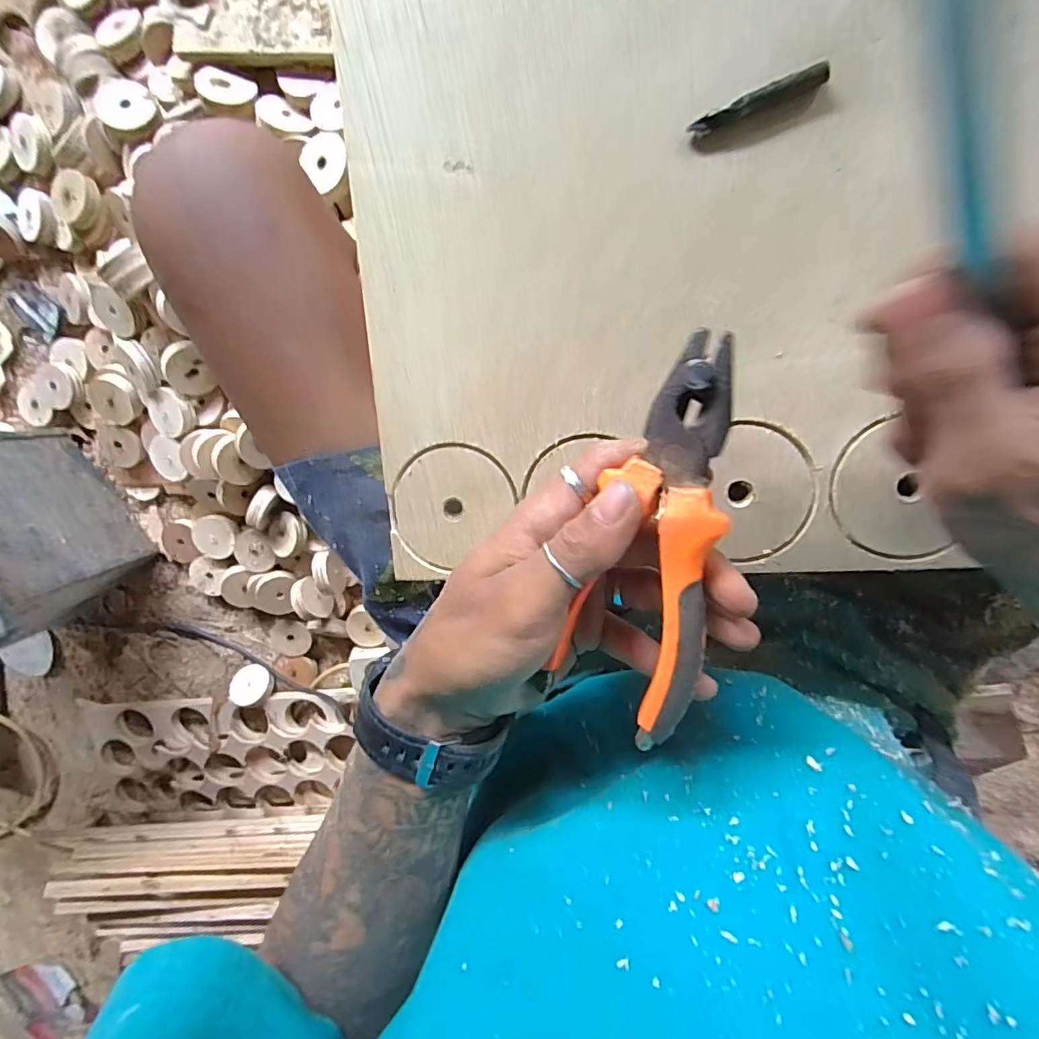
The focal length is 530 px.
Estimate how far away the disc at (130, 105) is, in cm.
61.0
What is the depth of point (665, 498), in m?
0.183
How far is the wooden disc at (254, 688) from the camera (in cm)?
83.2
